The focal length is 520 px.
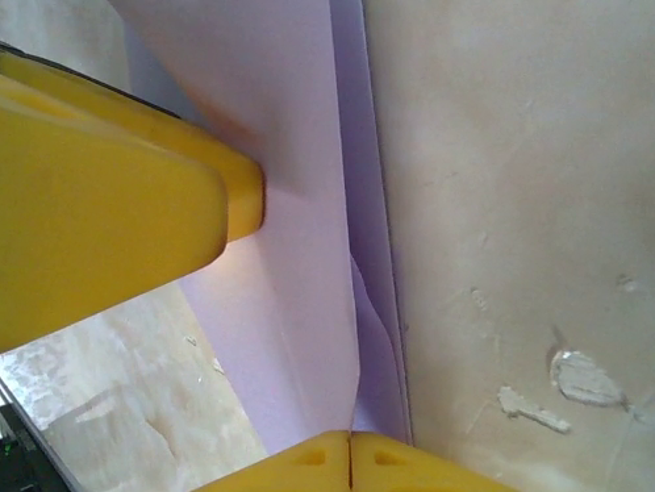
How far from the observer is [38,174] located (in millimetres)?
68

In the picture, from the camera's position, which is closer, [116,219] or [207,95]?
[116,219]

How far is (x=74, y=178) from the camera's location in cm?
7.1

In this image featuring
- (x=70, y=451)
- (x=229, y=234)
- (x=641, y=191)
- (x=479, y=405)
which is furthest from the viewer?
(x=70, y=451)

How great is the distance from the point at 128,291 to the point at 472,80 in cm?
5.8

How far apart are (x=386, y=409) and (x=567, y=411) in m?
0.033

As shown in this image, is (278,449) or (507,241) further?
(278,449)

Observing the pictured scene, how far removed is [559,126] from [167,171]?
0.181 feet

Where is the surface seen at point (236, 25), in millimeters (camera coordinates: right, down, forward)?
(-19, -45, 107)

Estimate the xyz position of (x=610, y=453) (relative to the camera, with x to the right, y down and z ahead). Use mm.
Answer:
(36, 26, 63)

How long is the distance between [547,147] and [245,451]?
113mm

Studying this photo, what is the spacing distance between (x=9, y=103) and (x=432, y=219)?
60 millimetres

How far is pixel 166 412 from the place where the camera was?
0.179 m

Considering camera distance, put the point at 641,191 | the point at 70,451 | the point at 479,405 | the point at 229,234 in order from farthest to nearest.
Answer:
the point at 70,451, the point at 229,234, the point at 479,405, the point at 641,191

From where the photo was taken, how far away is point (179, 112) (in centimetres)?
13.4

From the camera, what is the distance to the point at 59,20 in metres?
0.198

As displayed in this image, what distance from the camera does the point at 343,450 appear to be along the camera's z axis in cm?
8.0

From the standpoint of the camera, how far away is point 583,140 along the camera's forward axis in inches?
2.40

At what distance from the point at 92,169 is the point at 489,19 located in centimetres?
5.7

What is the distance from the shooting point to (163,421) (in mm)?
182

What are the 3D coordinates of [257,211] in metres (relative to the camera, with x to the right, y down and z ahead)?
(-0.014, -0.007, 0.108)

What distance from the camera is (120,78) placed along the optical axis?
163 millimetres

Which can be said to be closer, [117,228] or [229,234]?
[117,228]
